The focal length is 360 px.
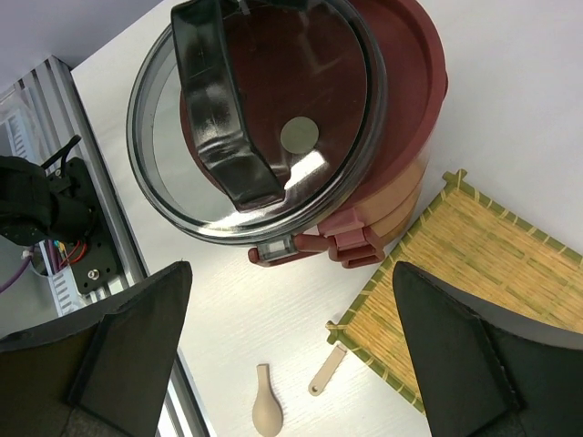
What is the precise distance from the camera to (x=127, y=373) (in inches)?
3.72

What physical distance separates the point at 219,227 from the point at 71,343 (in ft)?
0.362

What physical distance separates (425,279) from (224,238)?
0.099 m

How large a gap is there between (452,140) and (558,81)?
123 mm

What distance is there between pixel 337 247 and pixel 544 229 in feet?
0.812

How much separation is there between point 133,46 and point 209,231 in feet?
1.674

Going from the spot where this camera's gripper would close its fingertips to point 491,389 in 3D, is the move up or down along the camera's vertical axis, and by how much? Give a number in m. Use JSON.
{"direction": "down", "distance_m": 0.017}

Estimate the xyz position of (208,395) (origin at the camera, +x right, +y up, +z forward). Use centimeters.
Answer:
(-10.1, -20.2, 41.3)

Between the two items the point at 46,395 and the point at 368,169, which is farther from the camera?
the point at 368,169

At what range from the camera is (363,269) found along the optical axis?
1.288 feet

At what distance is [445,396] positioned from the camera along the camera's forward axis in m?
0.100

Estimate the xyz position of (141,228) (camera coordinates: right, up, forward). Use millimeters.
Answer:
(-209, -8, 483)

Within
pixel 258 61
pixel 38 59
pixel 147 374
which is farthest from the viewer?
pixel 38 59

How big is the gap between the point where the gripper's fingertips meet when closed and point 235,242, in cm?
4.1

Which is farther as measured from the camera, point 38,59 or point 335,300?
point 38,59

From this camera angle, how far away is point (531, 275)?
1.127 ft

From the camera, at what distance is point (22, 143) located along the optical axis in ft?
1.884

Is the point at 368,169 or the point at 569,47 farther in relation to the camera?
the point at 569,47

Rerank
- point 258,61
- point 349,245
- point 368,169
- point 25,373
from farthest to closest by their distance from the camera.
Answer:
point 349,245, point 258,61, point 368,169, point 25,373

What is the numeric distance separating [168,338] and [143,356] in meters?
0.020

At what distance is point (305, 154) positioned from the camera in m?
0.191

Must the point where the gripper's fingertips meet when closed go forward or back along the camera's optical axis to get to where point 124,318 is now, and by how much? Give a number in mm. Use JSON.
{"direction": "back", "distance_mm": 57}

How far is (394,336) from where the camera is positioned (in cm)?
36.6

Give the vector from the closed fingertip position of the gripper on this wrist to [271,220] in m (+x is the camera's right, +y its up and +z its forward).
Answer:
(-0.010, 0.020, 0.025)

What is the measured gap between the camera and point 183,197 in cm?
19.1

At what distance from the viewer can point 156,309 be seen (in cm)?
11.4

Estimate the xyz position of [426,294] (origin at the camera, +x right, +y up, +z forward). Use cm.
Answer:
(4.2, -2.3, 11.4)
